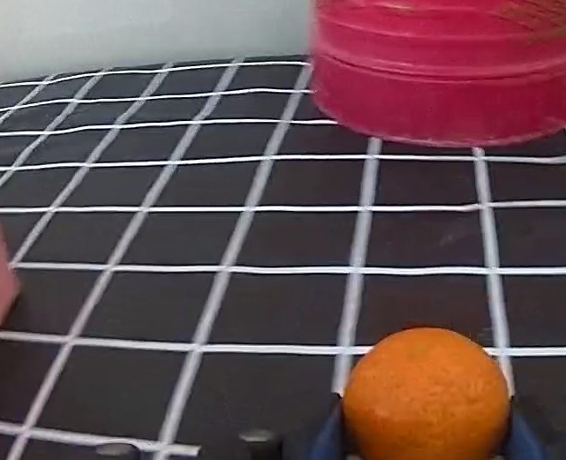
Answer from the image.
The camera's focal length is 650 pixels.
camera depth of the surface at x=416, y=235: 0.229 m.
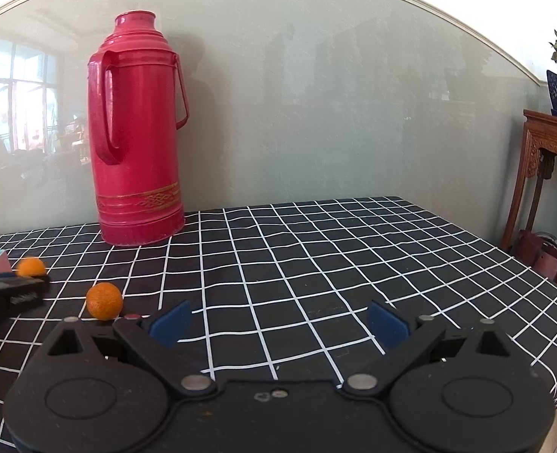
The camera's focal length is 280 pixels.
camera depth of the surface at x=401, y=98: 0.573 m.
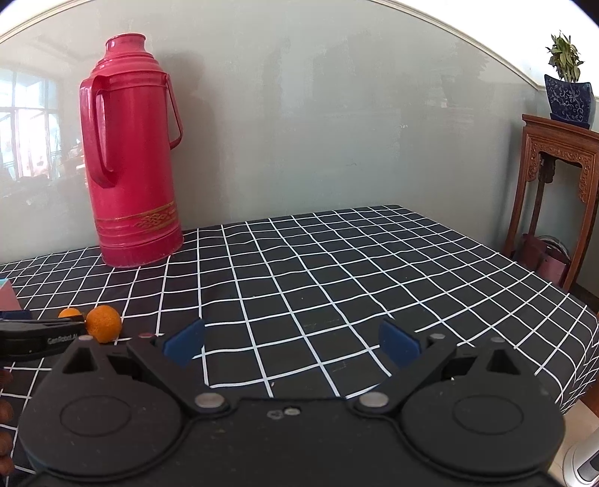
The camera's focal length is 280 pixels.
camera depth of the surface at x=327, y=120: 0.523 m.
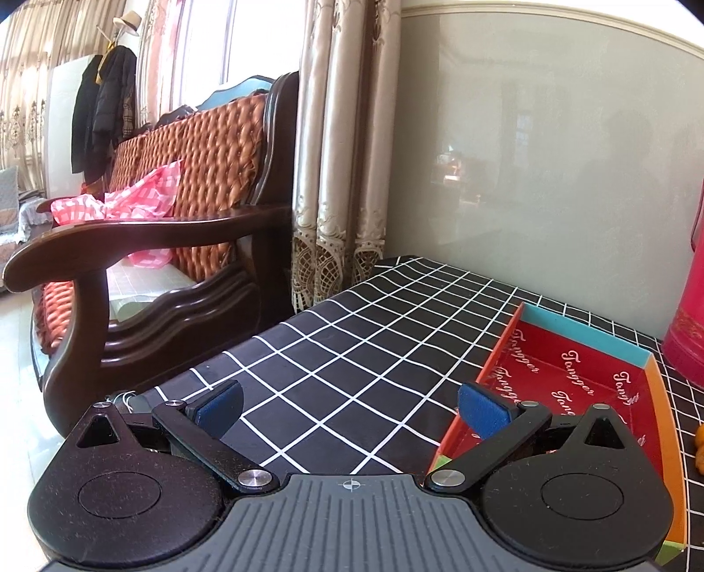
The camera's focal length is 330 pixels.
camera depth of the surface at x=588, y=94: 0.348 m.
